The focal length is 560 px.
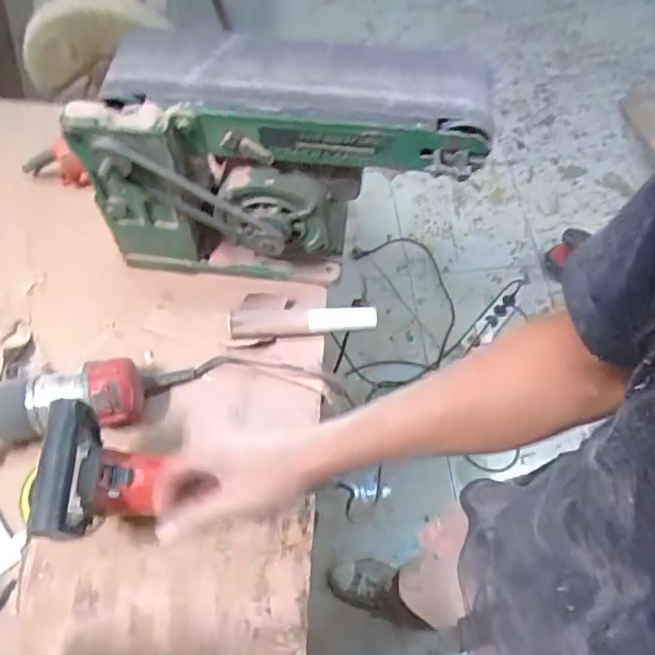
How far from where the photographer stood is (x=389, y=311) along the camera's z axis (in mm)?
1552

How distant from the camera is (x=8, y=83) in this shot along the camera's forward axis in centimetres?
111.9

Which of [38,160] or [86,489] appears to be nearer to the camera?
[86,489]

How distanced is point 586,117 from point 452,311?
3.374 ft

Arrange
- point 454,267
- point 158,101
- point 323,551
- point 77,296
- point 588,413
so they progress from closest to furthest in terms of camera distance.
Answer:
1. point 588,413
2. point 158,101
3. point 77,296
4. point 323,551
5. point 454,267

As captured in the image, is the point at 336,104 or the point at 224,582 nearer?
the point at 336,104

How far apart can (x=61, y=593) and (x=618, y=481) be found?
577 mm

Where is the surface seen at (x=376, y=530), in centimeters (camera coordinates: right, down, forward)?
(10.8, 45.5, 125.9)

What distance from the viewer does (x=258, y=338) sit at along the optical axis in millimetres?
721

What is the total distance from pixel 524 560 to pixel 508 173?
1.659m

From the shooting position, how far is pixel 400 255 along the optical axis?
5.340 ft

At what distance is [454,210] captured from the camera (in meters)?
1.720

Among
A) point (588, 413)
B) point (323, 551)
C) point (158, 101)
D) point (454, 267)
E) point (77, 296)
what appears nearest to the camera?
point (588, 413)

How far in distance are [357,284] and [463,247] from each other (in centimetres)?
37.6

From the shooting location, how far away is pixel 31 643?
574mm

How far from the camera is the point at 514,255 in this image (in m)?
1.695

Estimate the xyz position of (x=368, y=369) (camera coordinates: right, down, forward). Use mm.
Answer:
(104, 106, 1431)

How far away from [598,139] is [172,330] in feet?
5.877

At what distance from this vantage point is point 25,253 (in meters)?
0.748

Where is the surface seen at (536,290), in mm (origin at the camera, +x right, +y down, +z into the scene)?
(600, -106, 1621)

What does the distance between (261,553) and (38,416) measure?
28.6 cm

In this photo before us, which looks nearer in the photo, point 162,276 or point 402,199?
point 162,276

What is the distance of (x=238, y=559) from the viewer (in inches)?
24.44
